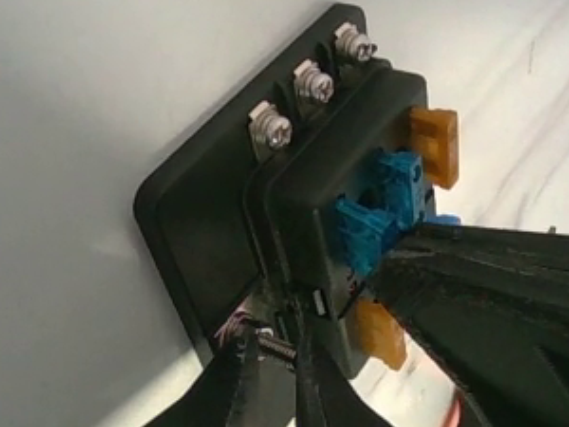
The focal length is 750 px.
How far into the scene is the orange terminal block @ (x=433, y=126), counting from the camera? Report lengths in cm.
Roughly 14.9 cm.
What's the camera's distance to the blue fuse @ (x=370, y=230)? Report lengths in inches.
Roughly 5.5 in.
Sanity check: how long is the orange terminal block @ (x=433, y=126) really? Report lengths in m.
Roughly 0.016 m.
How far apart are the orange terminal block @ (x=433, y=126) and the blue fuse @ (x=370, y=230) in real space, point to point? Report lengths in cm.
Roughly 2.7 cm.
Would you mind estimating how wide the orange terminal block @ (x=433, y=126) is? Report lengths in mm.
Roughly 10 mm.
